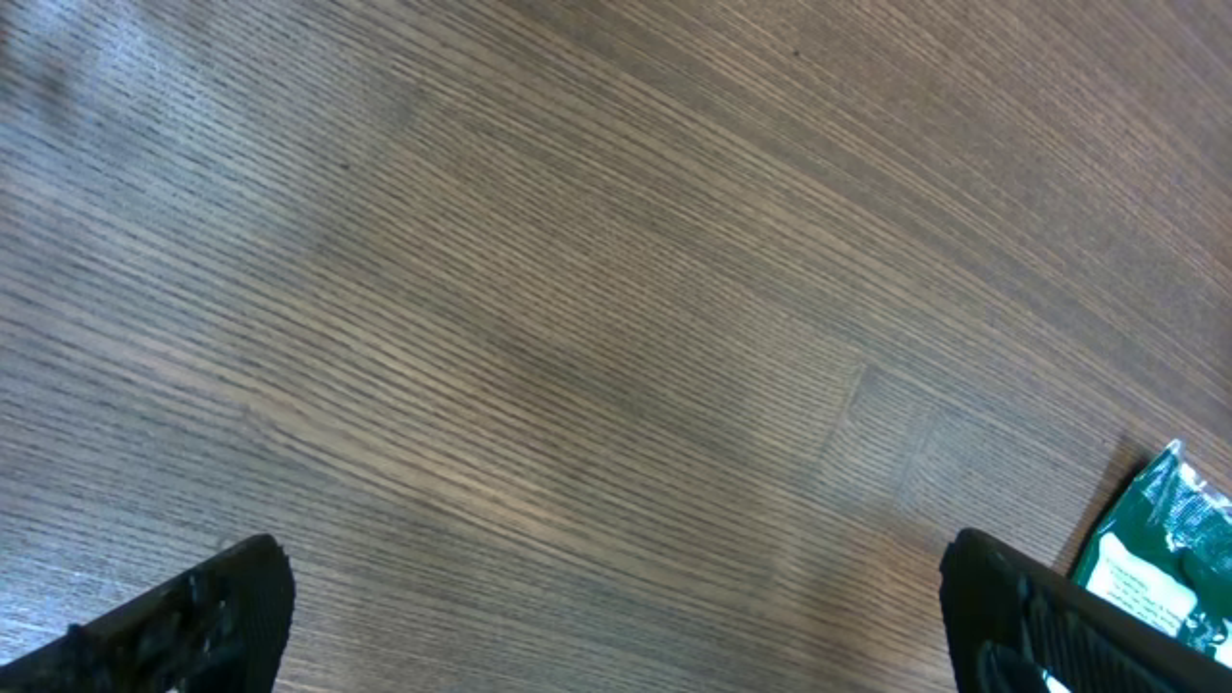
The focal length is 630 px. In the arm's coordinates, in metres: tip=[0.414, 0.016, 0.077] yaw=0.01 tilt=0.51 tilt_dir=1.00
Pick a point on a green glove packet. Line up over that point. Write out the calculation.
Green glove packet: at (1152, 566)
Spot straight below the gripper: (522, 453)
Offset right in the image ≈ 0.253 m
Offset up in the image ≈ -0.058 m
Image right, in the arm's axes = (cos(yaw), sin(yaw)) = (cos(0.01), sin(0.01)) = (1.000, 0.010)
Image up, in the arm's axes = (-sin(yaw), cos(yaw)) = (-0.010, 1.000)
Move = offset right × image right + offset up × image up = 0.253 × (1.000, 0.010) + (-0.058) × (-0.010, 1.000) = (0.254, -0.055) m
Goal = tip + move = (0.414, 0.016) + (0.254, -0.055) = (0.668, -0.039) m
Length of the move = √(0.254² + (-0.055)²) = 0.260 m
Lined up before the move (within 0.02 m)? 0.260 ≥ 0.02, so no
